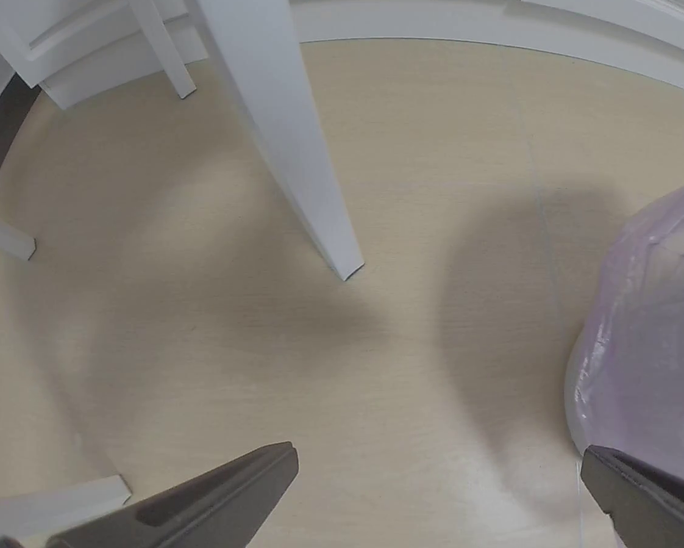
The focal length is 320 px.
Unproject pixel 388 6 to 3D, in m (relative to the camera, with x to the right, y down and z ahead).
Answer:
(0.037, -0.353, 0.349)

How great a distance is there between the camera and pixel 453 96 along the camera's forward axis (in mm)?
344

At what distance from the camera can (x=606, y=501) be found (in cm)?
5.1

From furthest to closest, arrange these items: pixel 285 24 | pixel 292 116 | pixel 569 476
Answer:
pixel 569 476 → pixel 292 116 → pixel 285 24

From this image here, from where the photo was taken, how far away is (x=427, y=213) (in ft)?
0.97

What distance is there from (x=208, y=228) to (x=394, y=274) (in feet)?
0.66

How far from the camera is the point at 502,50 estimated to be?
0.36m

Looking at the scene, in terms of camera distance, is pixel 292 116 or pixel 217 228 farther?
pixel 217 228

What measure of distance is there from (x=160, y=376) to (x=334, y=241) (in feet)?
0.73

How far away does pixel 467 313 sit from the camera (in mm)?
258

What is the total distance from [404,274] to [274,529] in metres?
0.26

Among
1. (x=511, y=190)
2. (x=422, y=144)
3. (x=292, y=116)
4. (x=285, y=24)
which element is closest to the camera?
(x=285, y=24)

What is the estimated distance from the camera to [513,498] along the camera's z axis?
0.655 feet

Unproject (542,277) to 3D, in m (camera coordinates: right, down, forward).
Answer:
(0.184, 0.001, 0.254)

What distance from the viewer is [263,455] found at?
0.288 feet

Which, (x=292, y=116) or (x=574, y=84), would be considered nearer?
(x=292, y=116)

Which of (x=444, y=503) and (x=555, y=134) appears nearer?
(x=444, y=503)

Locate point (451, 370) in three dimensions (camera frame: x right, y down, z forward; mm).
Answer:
(89, 81, 245)

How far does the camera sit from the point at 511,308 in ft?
0.82

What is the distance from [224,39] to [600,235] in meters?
0.35

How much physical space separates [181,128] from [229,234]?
19.7cm

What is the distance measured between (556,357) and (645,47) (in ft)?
1.66

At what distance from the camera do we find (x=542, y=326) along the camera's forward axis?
24.0 cm
